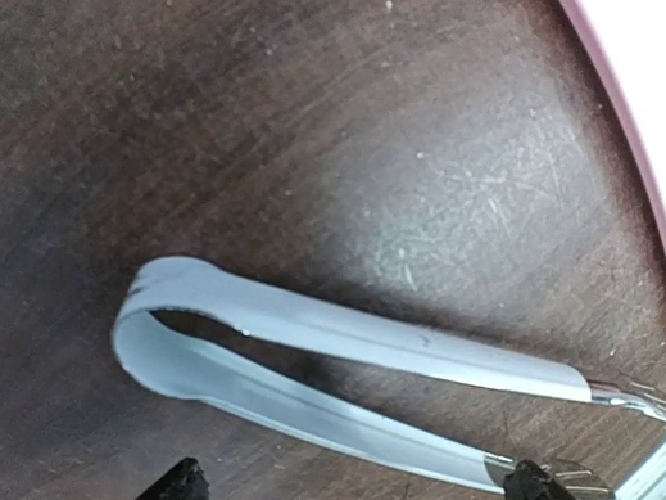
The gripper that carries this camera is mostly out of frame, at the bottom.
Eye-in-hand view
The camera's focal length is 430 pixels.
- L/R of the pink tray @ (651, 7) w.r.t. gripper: right
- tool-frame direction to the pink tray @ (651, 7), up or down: up
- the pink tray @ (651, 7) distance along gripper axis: 6cm
